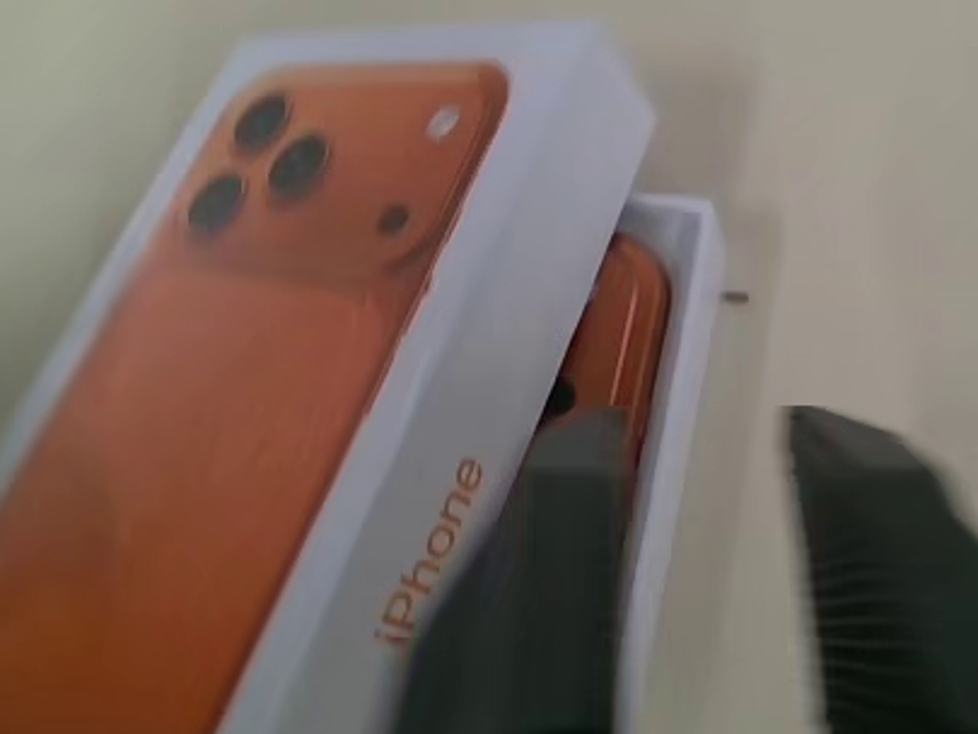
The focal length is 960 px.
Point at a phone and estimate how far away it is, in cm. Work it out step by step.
Location: (609, 368)
Endpoints: (576, 334), (658, 361)
Apparent span = sqrt((658 - 576)^2 + (361 - 334)^2) = 86 px
Physical span: about 1.3 cm
Depth = focal length * physical span / apparent span = 960 * 1.3 / 86 = 14.5 cm
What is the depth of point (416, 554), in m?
0.12
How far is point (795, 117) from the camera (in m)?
0.17
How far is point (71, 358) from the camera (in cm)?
15.1
